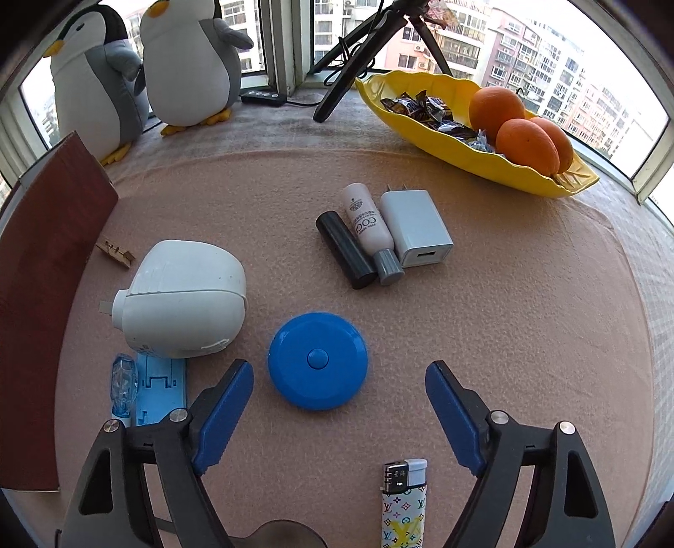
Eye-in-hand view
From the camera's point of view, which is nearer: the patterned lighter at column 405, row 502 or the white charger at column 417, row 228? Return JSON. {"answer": "patterned lighter"}
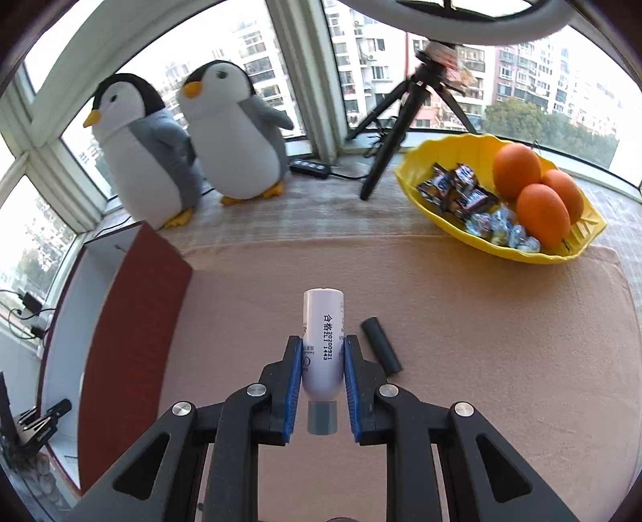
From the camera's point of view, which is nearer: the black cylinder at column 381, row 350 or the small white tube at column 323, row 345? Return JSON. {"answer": "small white tube"}
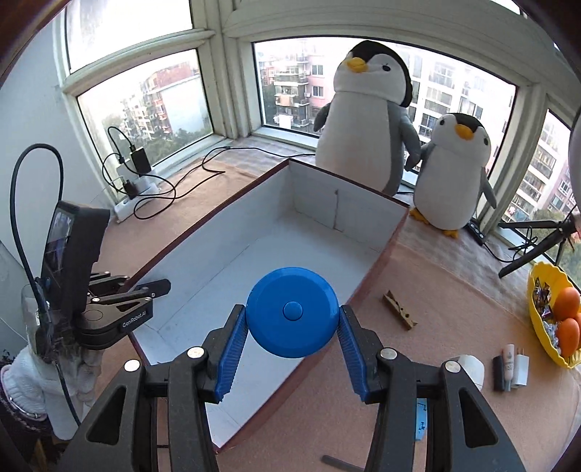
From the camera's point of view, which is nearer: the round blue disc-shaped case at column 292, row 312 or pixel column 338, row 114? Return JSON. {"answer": "round blue disc-shaped case at column 292, row 312"}
